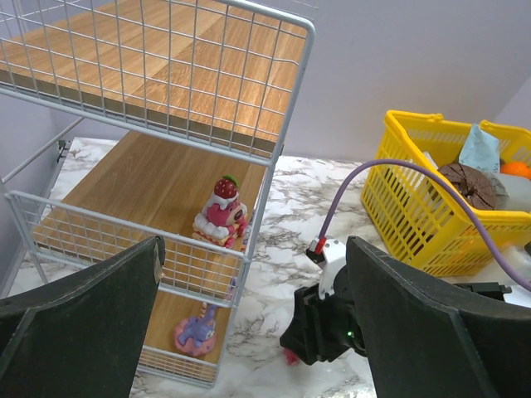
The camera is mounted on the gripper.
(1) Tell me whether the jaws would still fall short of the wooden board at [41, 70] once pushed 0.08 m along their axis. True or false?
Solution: True.
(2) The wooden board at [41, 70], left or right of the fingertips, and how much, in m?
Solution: left by 0.127
